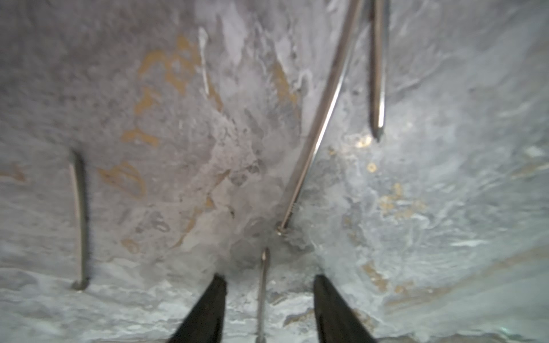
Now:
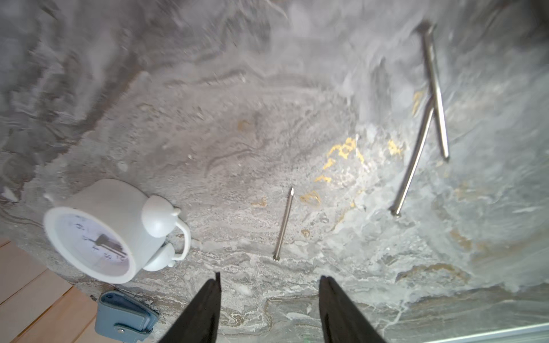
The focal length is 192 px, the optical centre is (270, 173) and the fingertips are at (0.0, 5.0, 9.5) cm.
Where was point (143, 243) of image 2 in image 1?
out of view
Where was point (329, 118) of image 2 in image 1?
out of view
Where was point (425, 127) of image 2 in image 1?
[349, 46]
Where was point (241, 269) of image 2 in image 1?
[28, 298]
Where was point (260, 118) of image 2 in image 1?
out of view
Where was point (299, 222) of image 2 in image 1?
[112, 224]
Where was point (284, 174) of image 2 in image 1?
[48, 110]
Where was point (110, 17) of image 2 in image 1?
out of view
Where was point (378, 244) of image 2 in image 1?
[258, 275]
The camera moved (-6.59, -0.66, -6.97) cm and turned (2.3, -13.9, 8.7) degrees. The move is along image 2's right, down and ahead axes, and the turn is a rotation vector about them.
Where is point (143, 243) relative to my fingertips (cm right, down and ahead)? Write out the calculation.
Same point in image 1: out of view, so can't triangulate
Estimated depth ≈ 16.6 cm
Right of the camera ≈ -11.0 cm
Down from the camera ≈ 5.6 cm
From the fingertips = (right, down, depth) − fingertips = (-11.0, 5.6, 16.6) − (0.0, 5.0, 9.5) = (-11.0, 0.6, 7.1) cm
Is that point where the fingertips would close? no
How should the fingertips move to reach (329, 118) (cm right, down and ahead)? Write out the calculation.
Same point in image 1: out of view, so can't triangulate
Estimated depth ≈ 12.3 cm
Right of the camera ≈ 3.8 cm
Down from the camera ≈ -3.3 cm
From the fingertips = (right, down, depth) − fingertips = (3.8, -3.3, 12.3) − (0.0, 5.0, 9.5) = (3.8, -8.3, 2.8) cm
Is that point where the fingertips would close? no
